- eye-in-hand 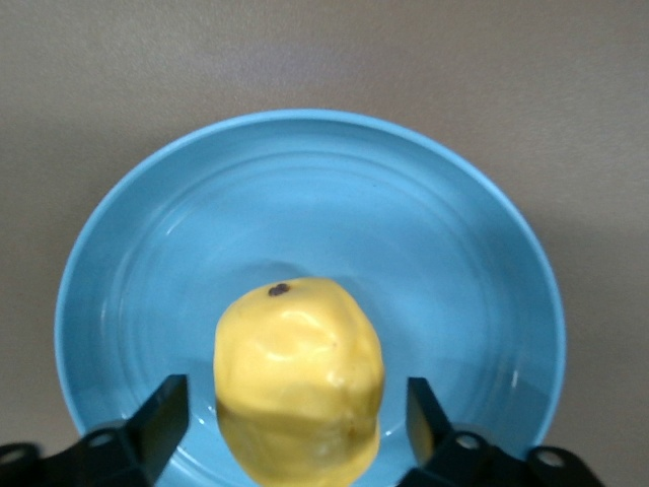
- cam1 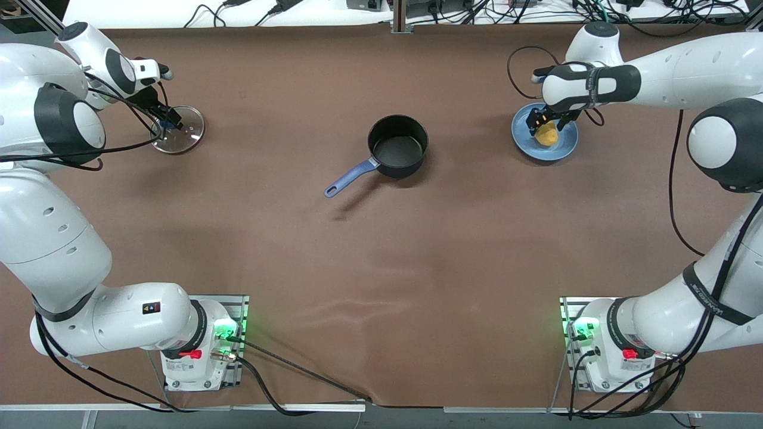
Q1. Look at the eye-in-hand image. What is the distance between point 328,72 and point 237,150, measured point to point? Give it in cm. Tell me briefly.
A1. Measured point to point, point 328,72 and point 237,150 are 4.7 cm apart.

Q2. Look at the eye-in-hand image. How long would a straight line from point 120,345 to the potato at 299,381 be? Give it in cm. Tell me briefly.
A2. The distance separating point 120,345 and the potato at 299,381 is roughly 8.9 cm.

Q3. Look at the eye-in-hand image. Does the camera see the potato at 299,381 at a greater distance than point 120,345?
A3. Nope.

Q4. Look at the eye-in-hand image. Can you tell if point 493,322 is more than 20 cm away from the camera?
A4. Nope.

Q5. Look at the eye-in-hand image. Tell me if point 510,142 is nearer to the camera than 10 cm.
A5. Nope.

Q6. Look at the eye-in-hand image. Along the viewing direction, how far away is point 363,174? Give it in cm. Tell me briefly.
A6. The distance between the lens and point 363,174 is 14.7 cm.

